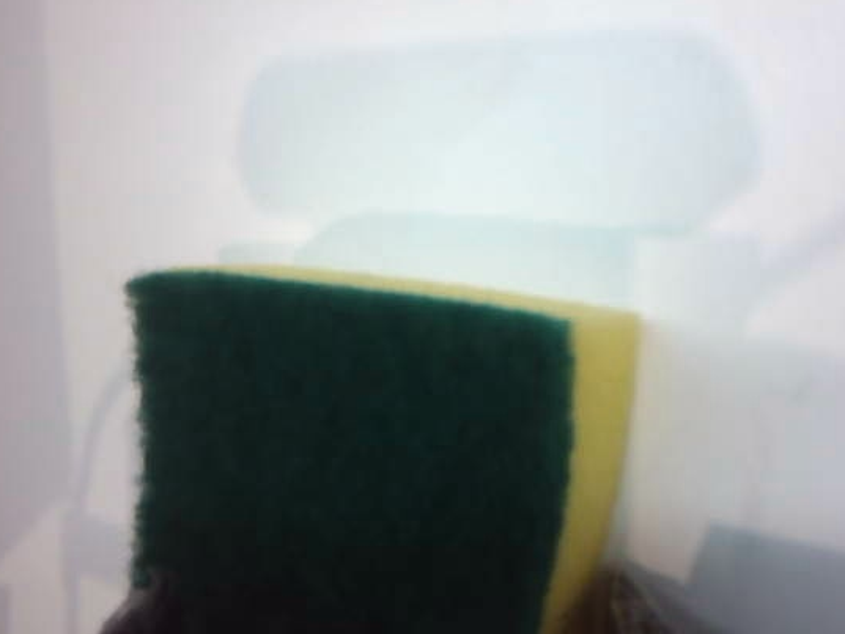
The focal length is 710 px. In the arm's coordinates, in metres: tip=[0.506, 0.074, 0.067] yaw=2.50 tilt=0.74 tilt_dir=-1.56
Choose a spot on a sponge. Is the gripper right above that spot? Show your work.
Sponge: at (383, 457)
Going straight down, the gripper lands at: (400, 582)
Error right in the picture: about -0.001 m
Error up in the picture: about 0.017 m
Picture right, in the arm's axes = (cos(yaw), sin(yaw)) = (cos(2.50), sin(2.50)) = (-0.801, 0.598)
Picture up, in the arm's axes = (-sin(yaw), cos(yaw)) = (-0.598, -0.801)
Move = error right * picture right + error up * picture up = -0.001 * (-0.801, 0.598) + 0.017 * (-0.598, -0.801) = (-0.009, -0.014) m
Target = tip + move = (0.506, 0.074) + (-0.009, -0.014) = (0.497, 0.060) m
Length of the move = sqrt((-0.009)^2 + (-0.014)^2) = 0.017 m
Lined up (within 0.02 m)? 0.017 < 0.02, so yes
